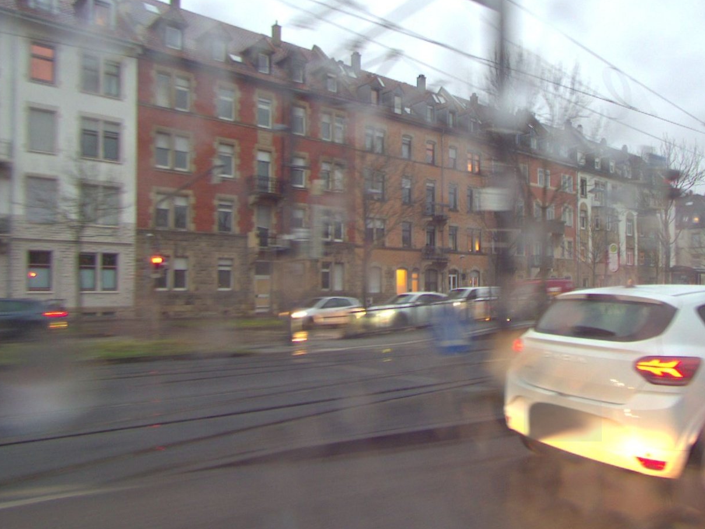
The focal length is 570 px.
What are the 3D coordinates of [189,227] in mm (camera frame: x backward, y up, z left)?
(-36196, 2167, 9835)

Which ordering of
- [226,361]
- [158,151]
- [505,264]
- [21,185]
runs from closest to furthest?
1. [505,264]
2. [226,361]
3. [21,185]
4. [158,151]

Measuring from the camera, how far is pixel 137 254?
113 ft

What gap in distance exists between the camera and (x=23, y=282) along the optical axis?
3107 cm

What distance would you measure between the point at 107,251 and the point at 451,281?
30647 mm

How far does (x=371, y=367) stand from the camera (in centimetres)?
670

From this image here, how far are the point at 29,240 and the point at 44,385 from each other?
25447 millimetres

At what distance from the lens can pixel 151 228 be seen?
3486cm

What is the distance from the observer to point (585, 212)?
63138 millimetres

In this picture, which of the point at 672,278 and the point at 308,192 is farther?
the point at 672,278

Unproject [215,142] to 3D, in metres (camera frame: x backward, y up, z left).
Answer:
(-37.47, 7.44, 8.52)

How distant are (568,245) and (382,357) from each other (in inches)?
2330

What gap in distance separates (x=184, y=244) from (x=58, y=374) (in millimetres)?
26016

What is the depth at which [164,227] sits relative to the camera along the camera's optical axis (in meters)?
35.3

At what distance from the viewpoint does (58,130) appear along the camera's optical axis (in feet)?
106

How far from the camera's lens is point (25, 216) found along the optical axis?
31.2m

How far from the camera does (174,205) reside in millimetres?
38606

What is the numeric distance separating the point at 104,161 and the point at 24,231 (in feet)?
17.8

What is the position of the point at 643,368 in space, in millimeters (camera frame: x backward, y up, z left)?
(-3390, -621, -1804)

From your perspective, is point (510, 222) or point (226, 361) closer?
point (510, 222)

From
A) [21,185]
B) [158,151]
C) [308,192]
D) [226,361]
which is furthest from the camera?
[158,151]

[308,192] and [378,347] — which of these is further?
[308,192]

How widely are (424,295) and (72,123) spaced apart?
31.3 metres
